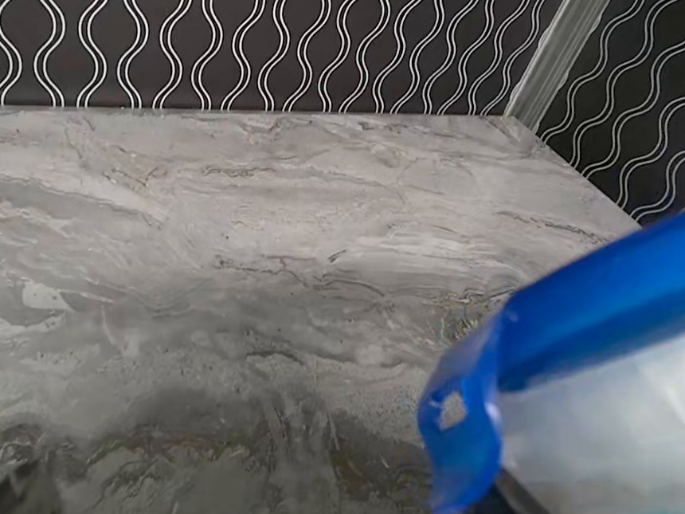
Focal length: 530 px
### Estimate the distance between the camera and the point at (646, 214).
28.0 inches

### From this vantage point, how far off is the point at (144, 361)?
13.1 inches

### How far off is the point at (241, 333) from whoever took this picture?
14.8 inches

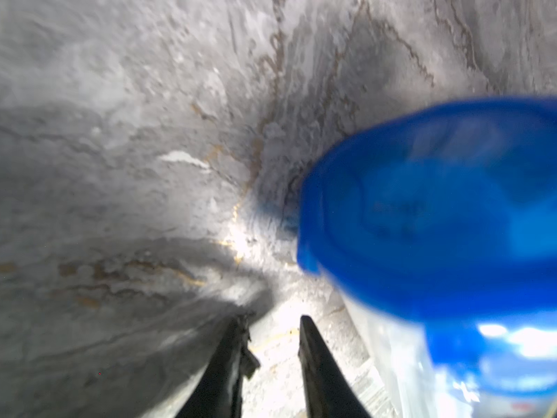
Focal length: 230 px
### Estimate the distance between the camera and the point at (199, 299).
3.3 inches

### From this vantage point, how far off is the point at (347, 39)?
3.8 inches

### How far off is the point at (240, 23) from whoever took this picture?
2.8 inches

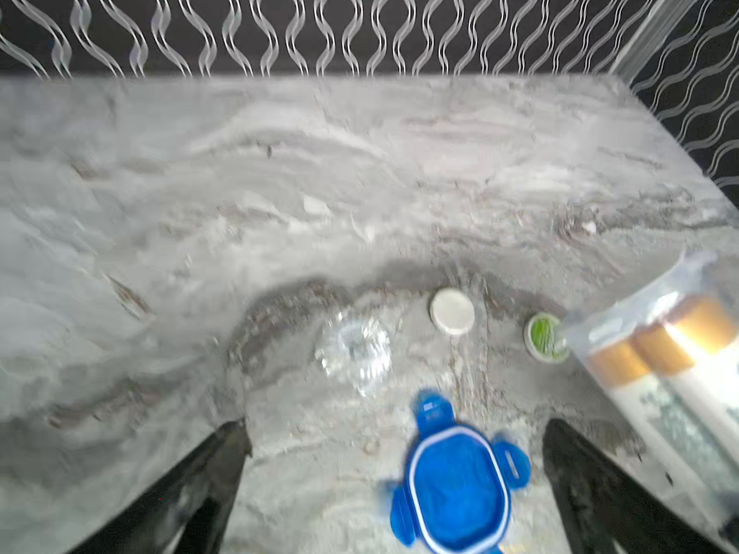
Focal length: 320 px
### Estimate the distance between the camera and the point at (724, 397).
5.5 inches

### From this vantage point, how far off is the point at (297, 367)?
11.2 inches

### How far off is the point at (520, 144) from whoever took this picture?
17.9 inches

